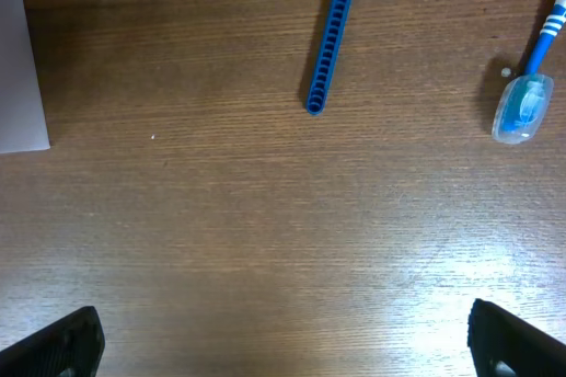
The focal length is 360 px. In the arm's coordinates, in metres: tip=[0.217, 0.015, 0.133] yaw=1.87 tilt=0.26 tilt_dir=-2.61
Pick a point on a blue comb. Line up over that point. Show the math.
Blue comb: at (326, 55)
Going straight down, the gripper lands at: (286, 211)
Error right in the picture ≈ 0.024 m
Error up in the picture ≈ 0.097 m
Picture right, in the arm's axes = (cos(yaw), sin(yaw)) = (cos(1.87), sin(1.87)) = (-0.295, 0.956)
Picture up, in the arm's axes = (-sin(yaw), cos(yaw)) = (-0.956, -0.295)
Move = error right · picture right + error up · picture up = 0.024 · (-0.295, 0.956) + 0.097 · (-0.956, -0.295) = (-0.100, -0.006) m
New position = tip + move = (0.217, 0.015) + (-0.100, -0.006) = (0.117, 0.009) m
Length of the move = √((-0.100)² + (-0.006)²) = 0.100 m
Lined up before moving (within 0.02 m)? 0.100 ≥ 0.02, so no
